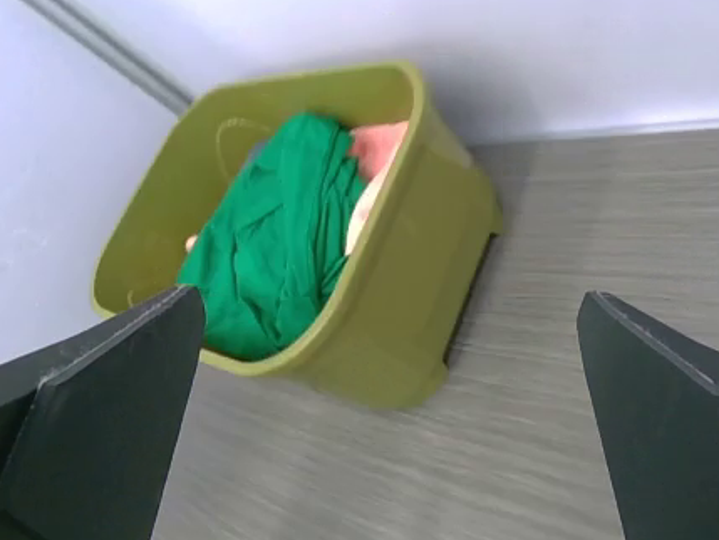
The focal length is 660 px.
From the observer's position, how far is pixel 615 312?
0.412 ft

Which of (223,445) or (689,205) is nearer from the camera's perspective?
(689,205)

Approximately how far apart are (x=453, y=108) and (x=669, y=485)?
1.864 ft

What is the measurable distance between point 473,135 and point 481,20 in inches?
6.98

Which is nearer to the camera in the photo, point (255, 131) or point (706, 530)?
point (706, 530)

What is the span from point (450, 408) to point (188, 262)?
0.30 m

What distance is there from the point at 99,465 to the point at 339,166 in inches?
19.80

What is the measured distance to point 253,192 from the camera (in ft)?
2.17

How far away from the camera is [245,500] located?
64.7cm

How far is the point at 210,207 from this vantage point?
768 mm

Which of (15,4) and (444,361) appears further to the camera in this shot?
(15,4)

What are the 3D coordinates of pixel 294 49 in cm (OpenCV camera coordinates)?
(-6.4, -21.7, 63.7)

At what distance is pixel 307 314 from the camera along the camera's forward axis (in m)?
0.56

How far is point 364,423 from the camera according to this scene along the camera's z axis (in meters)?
0.59

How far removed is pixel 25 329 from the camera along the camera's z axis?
745mm

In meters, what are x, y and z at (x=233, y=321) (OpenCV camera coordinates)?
(-0.111, 0.045, 0.598)

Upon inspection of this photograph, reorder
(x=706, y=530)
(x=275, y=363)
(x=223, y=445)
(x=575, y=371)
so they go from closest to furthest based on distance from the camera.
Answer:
(x=706, y=530) < (x=275, y=363) < (x=575, y=371) < (x=223, y=445)

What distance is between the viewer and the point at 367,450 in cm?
57.8

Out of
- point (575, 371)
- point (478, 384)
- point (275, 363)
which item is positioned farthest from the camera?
point (478, 384)

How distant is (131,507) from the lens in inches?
4.63

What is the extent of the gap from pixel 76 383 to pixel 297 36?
568mm

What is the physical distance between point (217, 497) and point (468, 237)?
0.37 meters

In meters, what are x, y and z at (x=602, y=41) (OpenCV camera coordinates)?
(0.182, -0.171, 0.470)
